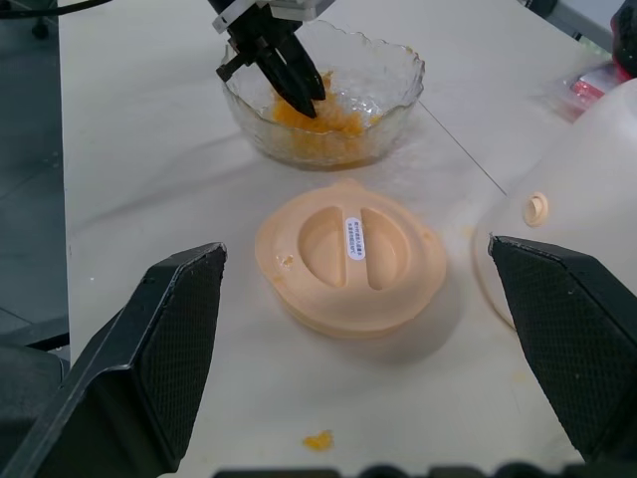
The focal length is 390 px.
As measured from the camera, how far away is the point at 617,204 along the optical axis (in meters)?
0.203

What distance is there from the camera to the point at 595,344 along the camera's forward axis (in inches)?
2.56

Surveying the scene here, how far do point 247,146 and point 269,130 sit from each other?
52mm

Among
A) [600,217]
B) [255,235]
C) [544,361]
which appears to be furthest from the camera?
[255,235]

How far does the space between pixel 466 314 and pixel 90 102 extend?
42.6 centimetres

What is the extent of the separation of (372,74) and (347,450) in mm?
343

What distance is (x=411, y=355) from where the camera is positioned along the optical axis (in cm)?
26.2

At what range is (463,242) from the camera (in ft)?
1.096

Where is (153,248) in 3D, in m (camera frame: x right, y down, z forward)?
(-0.124, 0.006, 0.298)

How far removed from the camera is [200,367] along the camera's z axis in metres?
0.078

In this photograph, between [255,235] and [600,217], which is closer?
[600,217]

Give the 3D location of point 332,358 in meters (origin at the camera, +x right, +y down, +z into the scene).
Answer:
(0.012, 0.077, 0.254)

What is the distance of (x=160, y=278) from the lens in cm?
7.3

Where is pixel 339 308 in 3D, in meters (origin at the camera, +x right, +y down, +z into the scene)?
(0.017, 0.046, 0.264)

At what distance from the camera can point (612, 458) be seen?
2.48 inches

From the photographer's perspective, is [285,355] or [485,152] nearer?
[285,355]

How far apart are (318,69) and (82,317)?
32.9 centimetres

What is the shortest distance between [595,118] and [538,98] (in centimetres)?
36.3

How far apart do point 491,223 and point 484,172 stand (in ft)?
0.457

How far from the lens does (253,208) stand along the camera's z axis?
1.093ft

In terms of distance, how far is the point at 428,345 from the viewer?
0.880ft

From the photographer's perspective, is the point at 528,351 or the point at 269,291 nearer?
the point at 528,351

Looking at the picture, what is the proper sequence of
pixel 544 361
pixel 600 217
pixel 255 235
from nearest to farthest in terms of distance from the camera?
pixel 544 361
pixel 600 217
pixel 255 235
